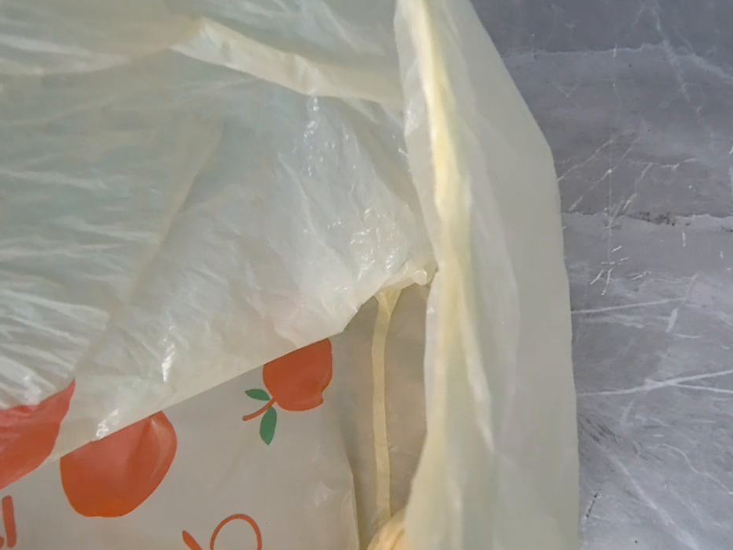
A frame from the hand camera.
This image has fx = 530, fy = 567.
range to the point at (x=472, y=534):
6.5 centimetres.
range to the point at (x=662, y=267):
24.0 centimetres.
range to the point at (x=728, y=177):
22.8 centimetres.
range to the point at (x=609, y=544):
24.7 centimetres.
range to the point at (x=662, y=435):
23.8 centimetres.
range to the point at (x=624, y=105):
25.1 centimetres.
